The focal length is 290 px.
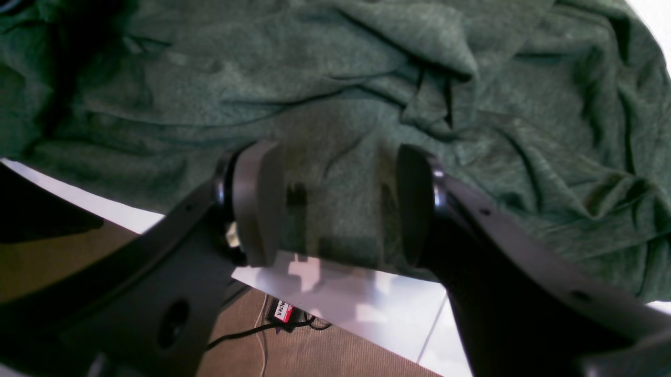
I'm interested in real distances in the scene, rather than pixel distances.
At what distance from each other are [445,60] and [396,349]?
6.74 inches

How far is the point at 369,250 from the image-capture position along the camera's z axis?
0.17 metres

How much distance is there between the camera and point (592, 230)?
0.15 meters

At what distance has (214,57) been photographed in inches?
6.69

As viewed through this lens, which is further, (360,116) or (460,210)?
(360,116)

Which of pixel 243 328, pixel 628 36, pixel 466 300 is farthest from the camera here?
pixel 243 328

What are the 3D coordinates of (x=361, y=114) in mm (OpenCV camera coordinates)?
(15, -43, 166)

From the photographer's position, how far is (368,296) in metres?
0.18

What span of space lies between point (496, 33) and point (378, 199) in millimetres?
109

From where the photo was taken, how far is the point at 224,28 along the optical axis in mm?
168

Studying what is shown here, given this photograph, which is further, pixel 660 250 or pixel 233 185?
pixel 660 250

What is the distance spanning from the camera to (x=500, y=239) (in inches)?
2.53

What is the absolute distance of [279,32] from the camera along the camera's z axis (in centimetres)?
16.2

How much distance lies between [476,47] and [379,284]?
0.15 metres

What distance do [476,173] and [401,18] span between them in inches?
3.56

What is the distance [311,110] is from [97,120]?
14.2cm

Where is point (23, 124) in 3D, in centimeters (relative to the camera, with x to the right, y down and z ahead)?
(-19.7, -4.0, 17.7)

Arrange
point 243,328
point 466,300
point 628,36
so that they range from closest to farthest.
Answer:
point 466,300
point 628,36
point 243,328

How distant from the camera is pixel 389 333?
181mm

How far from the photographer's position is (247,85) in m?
0.16

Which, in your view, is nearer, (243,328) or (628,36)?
(628,36)

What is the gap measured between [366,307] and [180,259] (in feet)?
0.46

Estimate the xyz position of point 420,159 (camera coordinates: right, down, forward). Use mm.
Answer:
(28, -10, 95)
